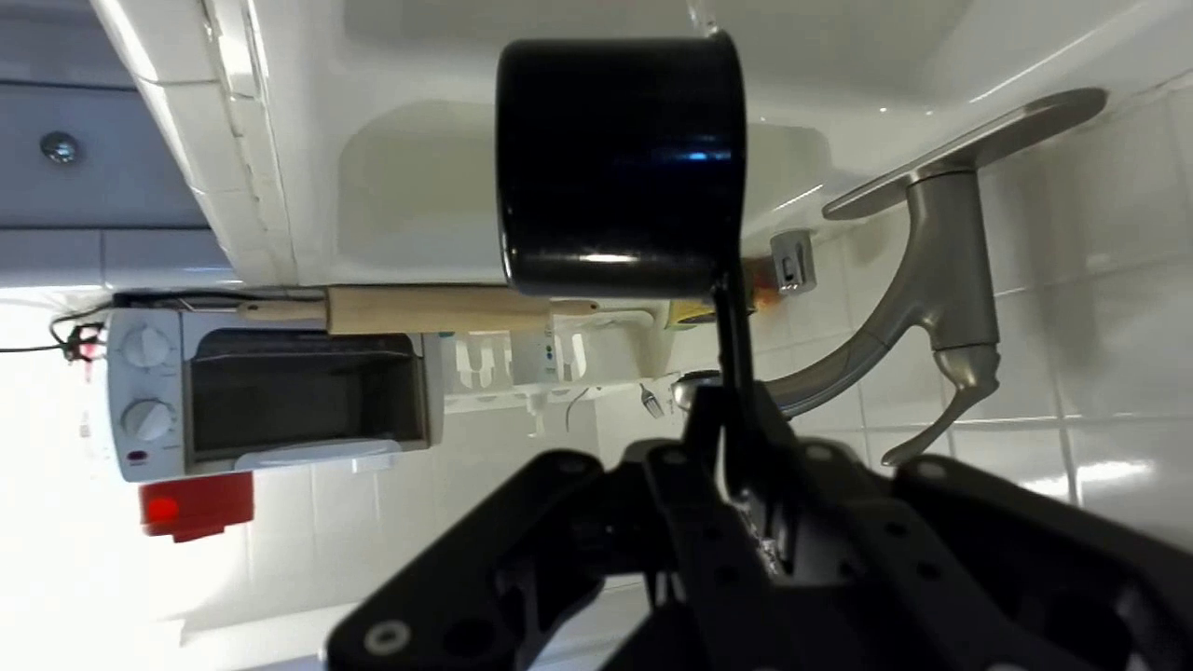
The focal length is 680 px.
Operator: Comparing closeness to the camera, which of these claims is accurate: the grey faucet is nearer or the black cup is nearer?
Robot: the black cup is nearer
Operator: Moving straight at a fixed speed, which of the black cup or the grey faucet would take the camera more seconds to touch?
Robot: the grey faucet
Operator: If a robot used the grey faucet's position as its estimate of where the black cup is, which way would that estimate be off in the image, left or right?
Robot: right
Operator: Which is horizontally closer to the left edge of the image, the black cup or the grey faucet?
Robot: the black cup
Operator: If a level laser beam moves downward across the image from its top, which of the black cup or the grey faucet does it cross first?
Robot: the black cup
